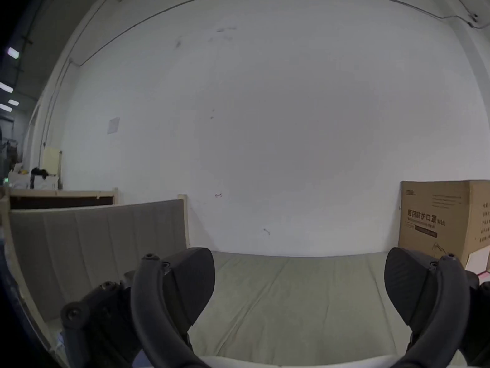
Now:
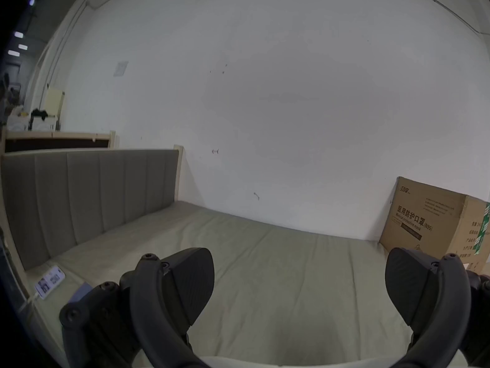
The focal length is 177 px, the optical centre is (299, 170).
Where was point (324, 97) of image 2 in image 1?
[312, 123]
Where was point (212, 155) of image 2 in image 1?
[216, 199]
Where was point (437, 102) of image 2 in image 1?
[420, 99]
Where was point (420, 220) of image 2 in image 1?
[431, 218]
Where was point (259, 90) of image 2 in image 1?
[249, 129]
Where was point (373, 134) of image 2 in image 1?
[367, 147]
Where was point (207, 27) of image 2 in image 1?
[189, 76]
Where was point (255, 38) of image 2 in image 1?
[236, 80]
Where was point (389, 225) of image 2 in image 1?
[403, 230]
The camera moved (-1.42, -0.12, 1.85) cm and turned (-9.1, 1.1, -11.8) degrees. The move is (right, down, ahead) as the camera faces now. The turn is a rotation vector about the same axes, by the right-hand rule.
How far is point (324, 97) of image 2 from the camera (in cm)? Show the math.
Same point in image 1: (312, 123)
Lens distortion: small
Corrected for the turn = (312, 123) rotated by (9.1, -1.1, 11.8) degrees = (322, 95)
Disparity in x = 322 - 324 = -2 px, too small to triangulate
Depth by eye ≈ 106.9 cm
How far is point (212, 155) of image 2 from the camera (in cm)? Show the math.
Same point in image 1: (216, 199)
Lens distortion: too large to triangulate
Depth by eye ≈ 108.6 cm
